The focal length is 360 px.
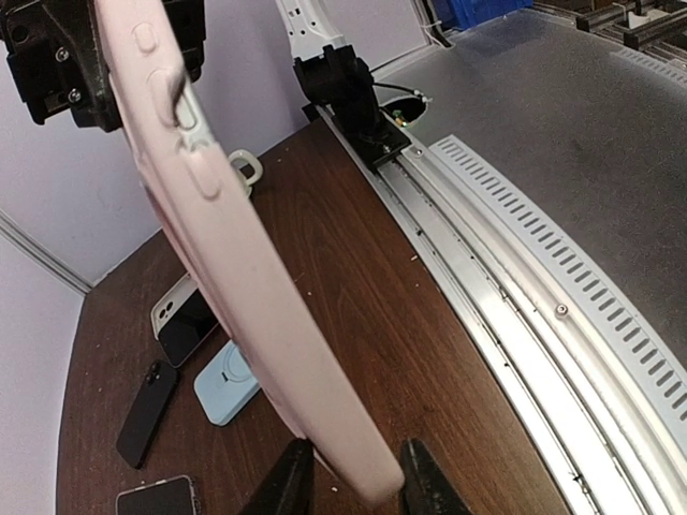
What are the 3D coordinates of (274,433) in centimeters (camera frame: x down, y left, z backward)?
(15.5, 7.4, -31.1)

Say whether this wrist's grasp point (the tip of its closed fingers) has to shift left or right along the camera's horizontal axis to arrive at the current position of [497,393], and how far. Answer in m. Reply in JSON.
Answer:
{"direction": "right", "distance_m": 0.109}

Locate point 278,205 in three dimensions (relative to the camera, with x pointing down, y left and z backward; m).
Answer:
(-0.094, 0.111, -0.524)

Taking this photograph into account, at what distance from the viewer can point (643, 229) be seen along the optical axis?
25.6 centimetres

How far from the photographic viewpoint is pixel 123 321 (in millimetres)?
555

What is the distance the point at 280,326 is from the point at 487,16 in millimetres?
831

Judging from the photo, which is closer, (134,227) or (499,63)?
(499,63)

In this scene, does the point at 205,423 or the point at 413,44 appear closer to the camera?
the point at 205,423

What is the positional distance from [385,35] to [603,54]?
1.351 ft

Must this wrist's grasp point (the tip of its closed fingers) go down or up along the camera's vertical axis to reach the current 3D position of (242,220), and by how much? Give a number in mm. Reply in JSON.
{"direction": "up", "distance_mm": 61}

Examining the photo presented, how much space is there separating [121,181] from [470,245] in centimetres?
69.5

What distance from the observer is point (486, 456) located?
0.226 metres

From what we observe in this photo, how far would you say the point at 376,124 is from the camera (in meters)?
0.499

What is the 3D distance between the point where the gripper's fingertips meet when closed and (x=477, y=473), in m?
0.182

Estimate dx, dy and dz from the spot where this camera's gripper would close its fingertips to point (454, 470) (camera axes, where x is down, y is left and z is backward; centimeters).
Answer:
(9.5, -7.3, -13.7)

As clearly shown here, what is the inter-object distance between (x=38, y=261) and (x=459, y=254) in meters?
0.918

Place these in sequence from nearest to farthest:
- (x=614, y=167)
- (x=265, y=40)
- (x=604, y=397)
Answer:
(x=604, y=397) → (x=614, y=167) → (x=265, y=40)

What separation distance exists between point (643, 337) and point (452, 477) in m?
0.181

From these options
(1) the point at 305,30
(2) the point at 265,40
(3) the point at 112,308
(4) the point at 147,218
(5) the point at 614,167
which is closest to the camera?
(5) the point at 614,167

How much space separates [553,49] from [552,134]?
250mm

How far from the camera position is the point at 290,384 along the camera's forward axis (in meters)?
0.062

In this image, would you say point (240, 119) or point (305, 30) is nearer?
point (305, 30)

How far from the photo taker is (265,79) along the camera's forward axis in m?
0.600

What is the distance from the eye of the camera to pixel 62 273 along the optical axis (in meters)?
0.698

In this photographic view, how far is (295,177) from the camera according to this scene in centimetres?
54.9

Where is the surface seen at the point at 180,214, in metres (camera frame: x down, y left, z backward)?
(-0.009, 0.027, -0.052)

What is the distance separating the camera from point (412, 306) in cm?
32.8
